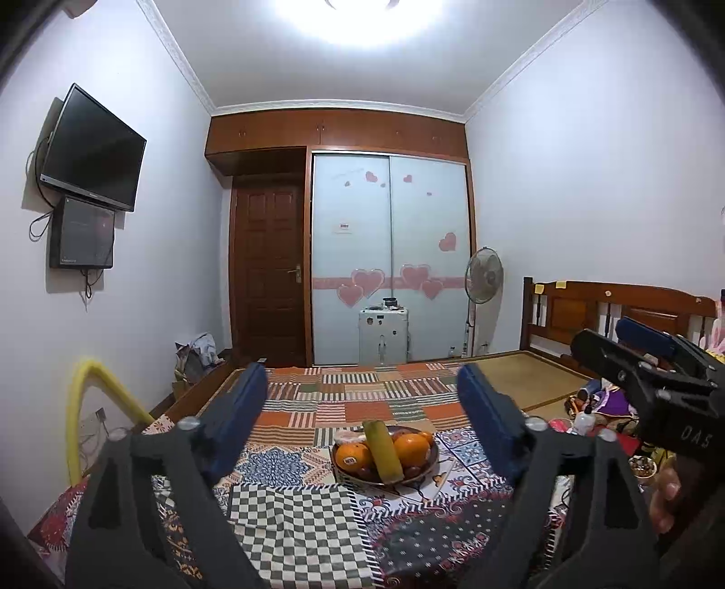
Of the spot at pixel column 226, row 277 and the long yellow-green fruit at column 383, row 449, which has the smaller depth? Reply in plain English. Out of the spot at pixel column 226, row 277 and the long yellow-green fruit at column 383, row 449, closest to the camera is the long yellow-green fruit at column 383, row 449.
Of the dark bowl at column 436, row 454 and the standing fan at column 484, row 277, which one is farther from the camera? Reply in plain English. As for the standing fan at column 484, row 277 and the dark bowl at column 436, row 454, the farther away is the standing fan.
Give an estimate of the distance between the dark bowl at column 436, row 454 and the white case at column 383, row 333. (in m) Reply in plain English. From the dark bowl at column 436, row 454 to the white case at column 383, row 333 it is 1.60 m.
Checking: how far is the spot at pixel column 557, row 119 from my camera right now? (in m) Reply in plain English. The distance between the lens and the spot at pixel column 557, row 119 is 1.16 m.
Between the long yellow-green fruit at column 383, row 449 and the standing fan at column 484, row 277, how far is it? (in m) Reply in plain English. The vector from the standing fan at column 484, row 277 to the long yellow-green fruit at column 383, row 449 has a length of 1.81 m.
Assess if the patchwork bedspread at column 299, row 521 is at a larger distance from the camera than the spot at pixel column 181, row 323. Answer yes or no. no
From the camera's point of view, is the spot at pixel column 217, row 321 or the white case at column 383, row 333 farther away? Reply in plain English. Of the white case at column 383, row 333 and the spot at pixel column 217, row 321, the more remote from the camera is the spot at pixel column 217, row 321.
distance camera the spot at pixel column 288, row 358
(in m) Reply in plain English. In camera coordinates, the spot at pixel column 288, row 358 has a depth of 2.83 m.
